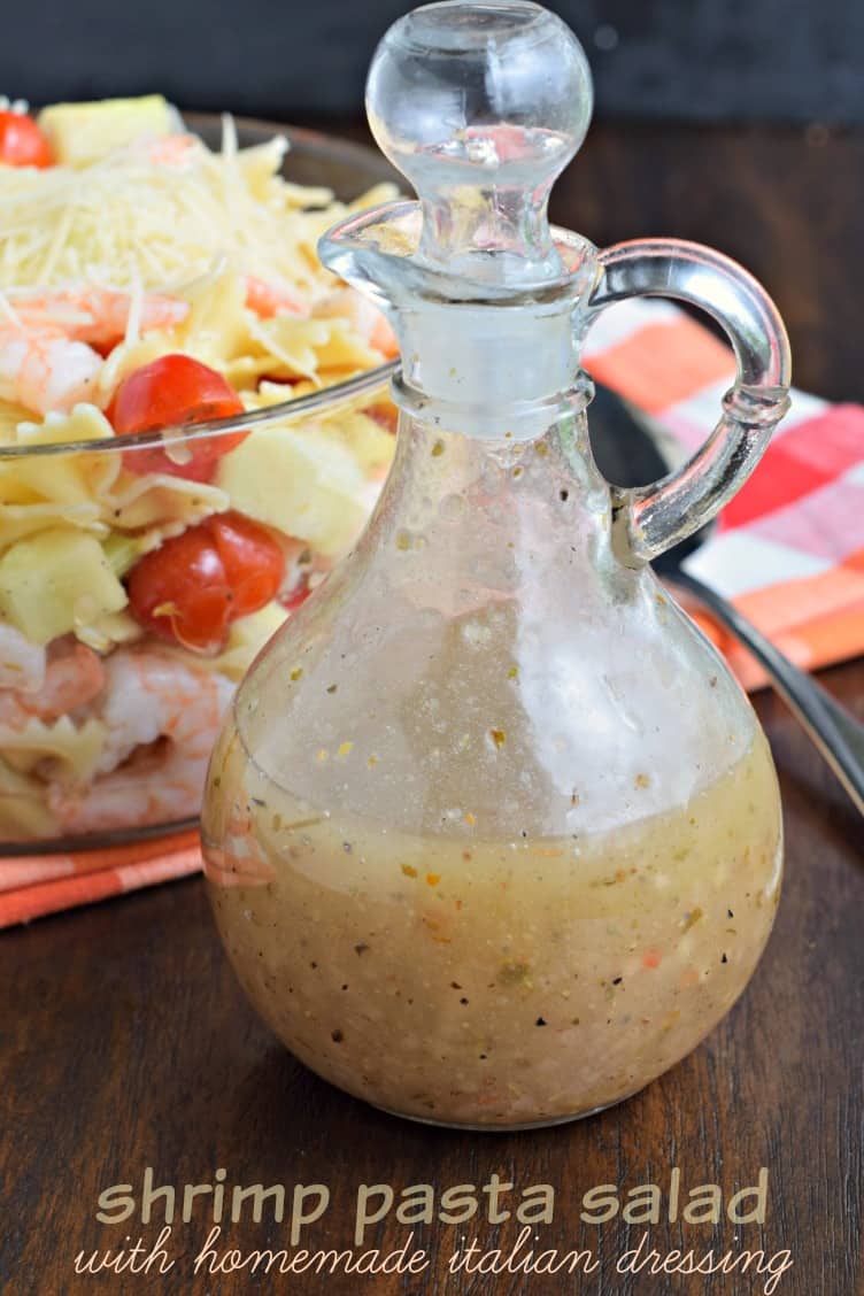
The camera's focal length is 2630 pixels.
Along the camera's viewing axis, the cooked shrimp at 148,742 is 475 mm out.
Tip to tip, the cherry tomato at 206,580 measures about 28 mm.
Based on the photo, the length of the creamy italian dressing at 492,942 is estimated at 79 mm.
